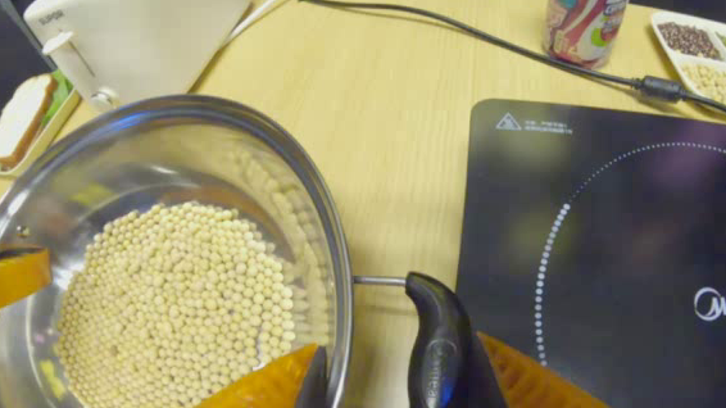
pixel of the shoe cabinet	No shoe cabinet in view
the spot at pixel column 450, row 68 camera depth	0.328 metres
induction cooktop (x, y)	column 668, row 285
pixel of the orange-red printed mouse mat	Not in this picture
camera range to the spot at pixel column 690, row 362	0.124 metres
